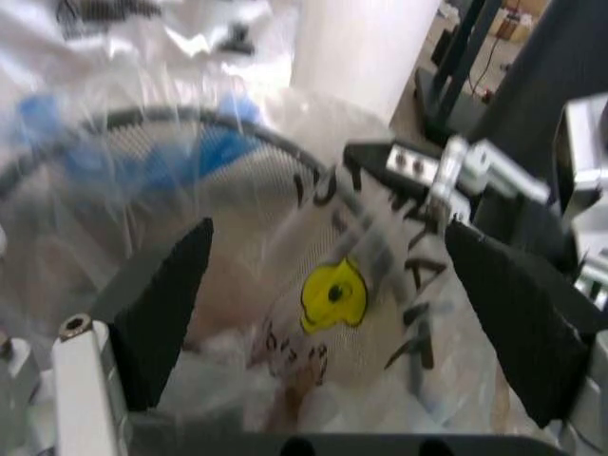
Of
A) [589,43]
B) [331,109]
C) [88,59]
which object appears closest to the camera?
[331,109]

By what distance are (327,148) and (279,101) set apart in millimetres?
47

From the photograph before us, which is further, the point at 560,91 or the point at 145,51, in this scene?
the point at 560,91

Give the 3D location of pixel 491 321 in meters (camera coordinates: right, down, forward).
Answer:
(0.061, 0.022, 0.100)

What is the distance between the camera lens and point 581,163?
0.544 ft

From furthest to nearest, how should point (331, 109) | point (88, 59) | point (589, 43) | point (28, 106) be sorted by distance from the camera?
point (589, 43), point (88, 59), point (331, 109), point (28, 106)

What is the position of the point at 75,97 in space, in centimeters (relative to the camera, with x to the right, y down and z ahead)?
(-13.8, -6.0, 18.3)

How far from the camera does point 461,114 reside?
3.759ft

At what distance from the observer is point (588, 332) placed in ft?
0.23

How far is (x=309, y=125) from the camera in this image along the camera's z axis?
0.788 ft

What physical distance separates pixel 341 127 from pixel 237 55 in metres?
0.23

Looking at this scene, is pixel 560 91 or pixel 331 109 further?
pixel 560 91

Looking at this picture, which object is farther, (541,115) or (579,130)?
(541,115)

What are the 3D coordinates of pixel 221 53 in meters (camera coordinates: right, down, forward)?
(-0.104, -0.166, 0.387)

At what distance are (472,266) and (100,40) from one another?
38.7 cm

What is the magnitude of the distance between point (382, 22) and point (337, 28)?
96 millimetres

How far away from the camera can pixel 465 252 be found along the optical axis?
0.11 metres

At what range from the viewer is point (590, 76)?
0.56 m

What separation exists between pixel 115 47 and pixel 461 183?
37.0cm

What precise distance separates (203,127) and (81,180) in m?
0.08

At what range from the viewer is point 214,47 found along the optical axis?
0.38 metres

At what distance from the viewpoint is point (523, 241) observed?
0.494ft

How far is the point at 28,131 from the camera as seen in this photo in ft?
0.55
